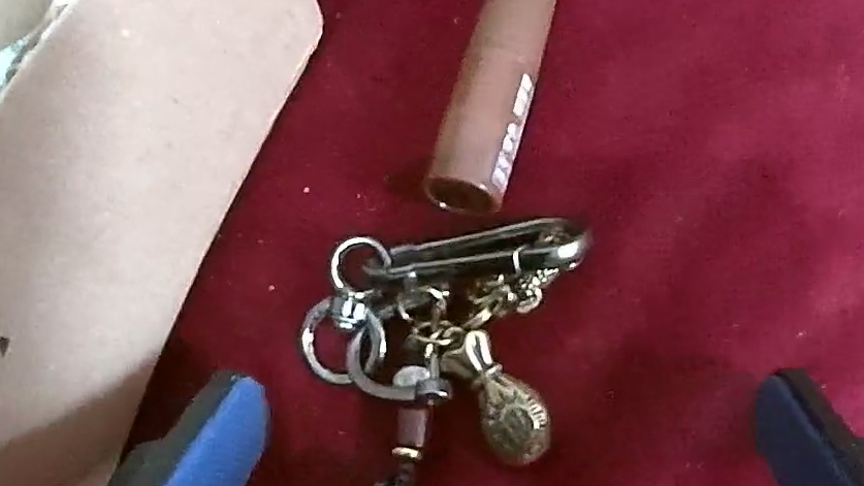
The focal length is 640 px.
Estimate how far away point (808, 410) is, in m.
0.09
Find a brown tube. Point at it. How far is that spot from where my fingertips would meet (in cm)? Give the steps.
Where the fingertips would meet: at (520, 371), depth ~ 12.9 cm
Brown tube: at (470, 171), depth ~ 12.3 cm
Forward = object depth - fingertip depth = 12.3 - 12.9 = -0.6 cm
Right of the fingertips ~ -1.0 cm
Down from the fingertips ~ -4.1 cm
Straight-line distance = sqrt(forward**2 + right**2 + down**2) = sqrt((-0.6)**2 + (-1.0)**2 + (-4.1)**2) = 4.3 cm
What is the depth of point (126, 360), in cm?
10.6
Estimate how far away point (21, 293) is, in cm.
7.6
